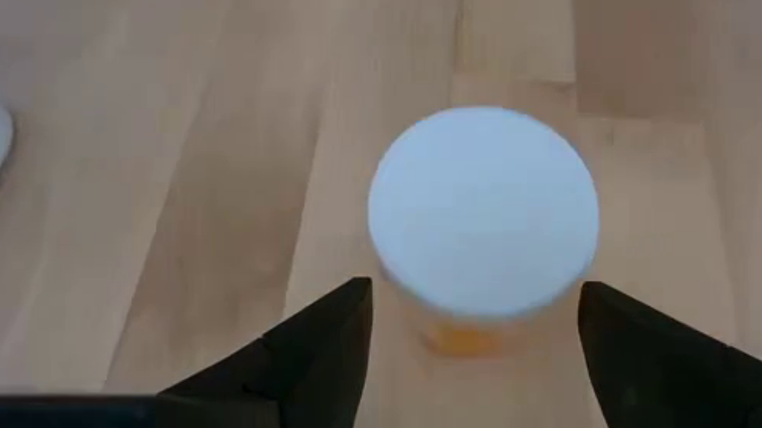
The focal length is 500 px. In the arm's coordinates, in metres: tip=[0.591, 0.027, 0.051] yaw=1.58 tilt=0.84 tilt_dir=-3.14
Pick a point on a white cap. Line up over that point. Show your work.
White cap: at (484, 212)
Spot straight below the gripper: (478, 306)
Gap right in the image: about -0.001 m
Gap up in the image: about 0.010 m
Image right, in the arm's axes = (cos(yaw), sin(yaw)) = (cos(1.58), sin(1.58)) = (-0.009, 1.000)
Image up, in the arm's axes = (-sin(yaw), cos(yaw)) = (-1.000, -0.009)
Move = gap right * image right + gap up * image up = -0.001 * (-0.009, 1.000) + 0.010 * (-1.000, -0.009) = (-0.010, -0.001) m
Goal = tip + move = (0.591, 0.027) + (-0.010, -0.001) = (0.581, 0.026) m
Distance to move = sqrt((-0.010)^2 + (-0.001)^2) = 0.010 m
Lined up already (within 0.02 m)? 0.010 < 0.02, so yes
